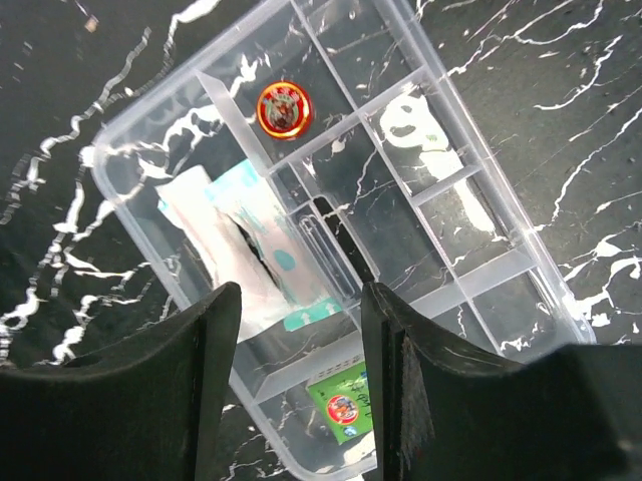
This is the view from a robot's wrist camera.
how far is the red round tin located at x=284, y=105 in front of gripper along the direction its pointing It's 0.080 m.
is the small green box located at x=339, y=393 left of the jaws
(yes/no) no
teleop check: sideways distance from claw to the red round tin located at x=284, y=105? About 0.007 m to the left, I think.
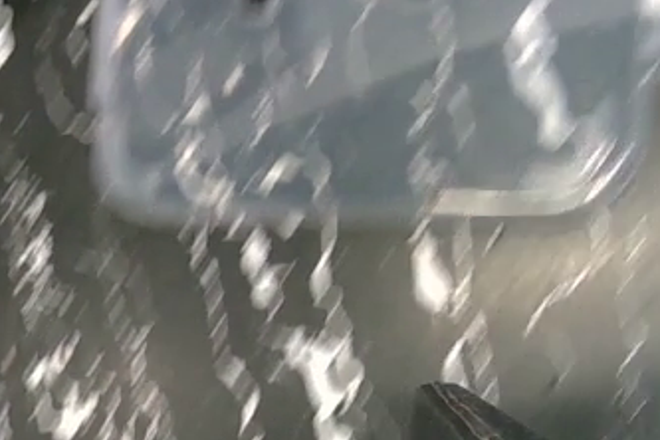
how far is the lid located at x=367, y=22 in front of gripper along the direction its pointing It's 0.206 m.
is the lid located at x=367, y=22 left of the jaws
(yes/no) no
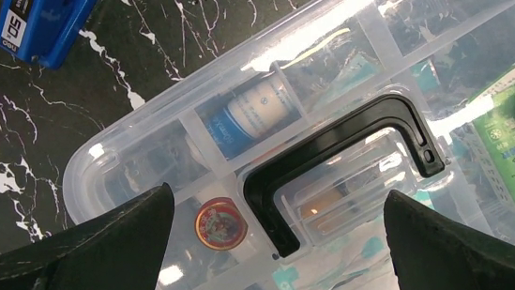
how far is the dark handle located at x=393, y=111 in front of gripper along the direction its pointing It's 0.025 m.
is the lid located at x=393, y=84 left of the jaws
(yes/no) no
